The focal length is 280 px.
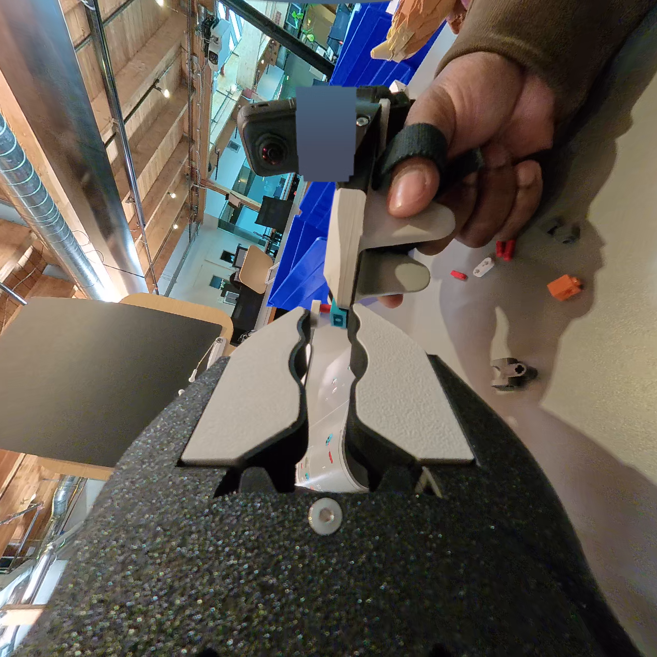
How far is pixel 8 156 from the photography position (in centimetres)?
185.1

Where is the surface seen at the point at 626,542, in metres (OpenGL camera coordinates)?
(0.110, -0.079, -0.101)

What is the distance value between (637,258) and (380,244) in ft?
0.38

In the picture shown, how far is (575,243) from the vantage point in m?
0.15

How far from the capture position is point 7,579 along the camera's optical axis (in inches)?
156.76

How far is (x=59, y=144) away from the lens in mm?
2324

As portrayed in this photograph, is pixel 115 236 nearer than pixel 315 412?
No

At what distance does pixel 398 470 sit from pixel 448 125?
0.16 metres

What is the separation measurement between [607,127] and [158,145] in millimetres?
6341

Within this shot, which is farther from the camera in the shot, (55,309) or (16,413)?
(55,309)

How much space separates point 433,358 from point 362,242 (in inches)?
2.55

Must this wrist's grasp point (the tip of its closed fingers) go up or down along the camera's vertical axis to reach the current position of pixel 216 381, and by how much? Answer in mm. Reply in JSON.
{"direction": "down", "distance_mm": 25}

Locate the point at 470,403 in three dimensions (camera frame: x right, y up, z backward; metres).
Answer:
(0.039, -0.021, -0.077)

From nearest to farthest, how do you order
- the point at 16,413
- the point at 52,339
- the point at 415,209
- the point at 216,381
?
the point at 216,381 → the point at 415,209 → the point at 16,413 → the point at 52,339

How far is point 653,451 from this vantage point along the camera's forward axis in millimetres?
103

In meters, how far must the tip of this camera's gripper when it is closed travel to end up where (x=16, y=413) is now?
0.65

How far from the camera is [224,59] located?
4.97 meters

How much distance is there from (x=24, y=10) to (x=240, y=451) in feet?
9.69

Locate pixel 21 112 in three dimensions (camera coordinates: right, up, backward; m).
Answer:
(-2.303, 1.621, -2.065)

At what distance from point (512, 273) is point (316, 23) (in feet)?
22.24

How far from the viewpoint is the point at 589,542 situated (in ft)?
0.36

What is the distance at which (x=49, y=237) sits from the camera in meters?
2.59

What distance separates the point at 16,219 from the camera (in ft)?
9.20

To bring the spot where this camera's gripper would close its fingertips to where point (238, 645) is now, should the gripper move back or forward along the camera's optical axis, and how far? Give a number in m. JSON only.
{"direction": "back", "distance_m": 0.107}

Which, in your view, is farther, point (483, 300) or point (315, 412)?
point (315, 412)

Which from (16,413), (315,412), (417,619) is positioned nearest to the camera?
(417,619)

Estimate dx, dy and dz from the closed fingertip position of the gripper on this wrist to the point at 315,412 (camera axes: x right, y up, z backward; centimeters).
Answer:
(-1.7, -12.5, -23.7)
